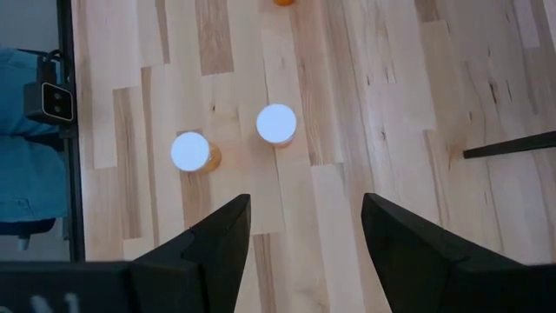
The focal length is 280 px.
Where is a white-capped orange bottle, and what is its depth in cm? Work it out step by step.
Location: (195, 155)
Endpoints: (196, 133), (196, 171)
Apparent size = 171 − 133 = 38 px
True size ≈ 4.4 cm
Depth = focal length × true size ÷ apparent size = 280 × 4.4 ÷ 38 = 32.4 cm
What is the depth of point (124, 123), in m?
0.395
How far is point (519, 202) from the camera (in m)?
0.359
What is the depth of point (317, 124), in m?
0.382
